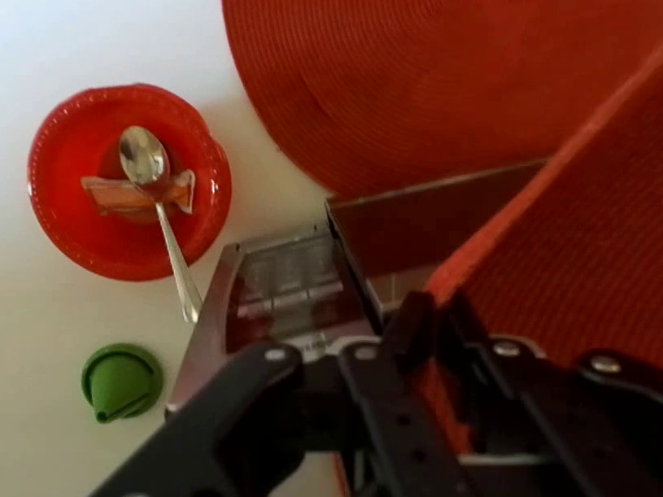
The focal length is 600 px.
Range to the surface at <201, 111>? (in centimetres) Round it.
48 cm

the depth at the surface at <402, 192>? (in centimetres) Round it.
46 cm

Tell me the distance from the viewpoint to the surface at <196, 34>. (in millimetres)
471 mm

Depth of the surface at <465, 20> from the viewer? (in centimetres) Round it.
48 cm

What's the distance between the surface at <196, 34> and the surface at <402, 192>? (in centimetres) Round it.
20 cm

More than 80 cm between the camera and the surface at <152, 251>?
no

